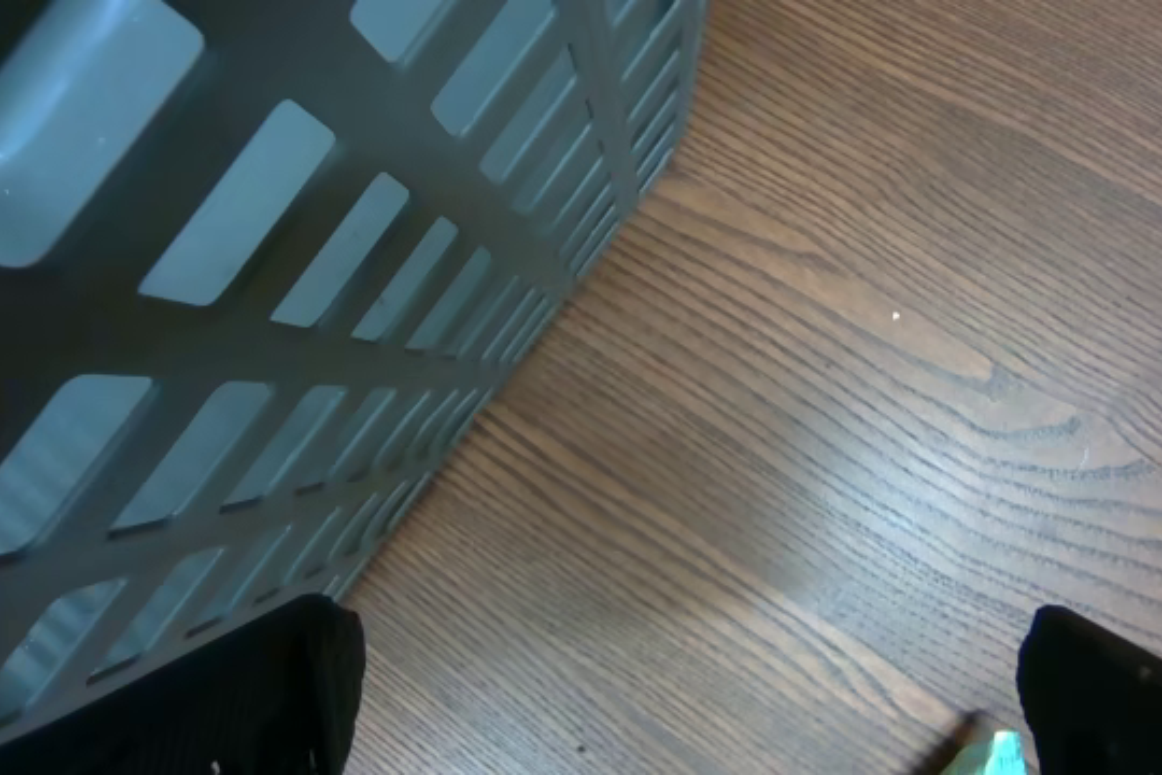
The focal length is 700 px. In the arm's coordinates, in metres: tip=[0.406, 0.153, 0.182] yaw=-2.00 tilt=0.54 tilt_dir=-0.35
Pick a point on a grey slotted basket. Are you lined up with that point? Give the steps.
Grey slotted basket: pixel (390, 205)
Spot straight below the gripper: (702, 513)
Gap right in the image ≈ -0.051 m
Gap up in the image ≈ 0.067 m
Image right, in the arm's axes = (cos(yaw), sin(yaw)) = (cos(-2.00), sin(-2.00)) = (-0.416, -0.909)
Image up, in the arm's axes = (-sin(yaw), cos(yaw)) = (0.909, -0.416)
Move = gap right * image right + gap up * image up = -0.051 * (-0.416, -0.909) + 0.067 * (0.909, -0.416) = (0.082, 0.018) m
Target = tip + move = (0.406, 0.153) + (0.082, 0.018) = (0.488, 0.171) m
Length of the move = sqrt(0.082^2 + 0.018^2) = 0.084 m
Lined up (within 0.02 m)? 0.084 >= 0.02, so no
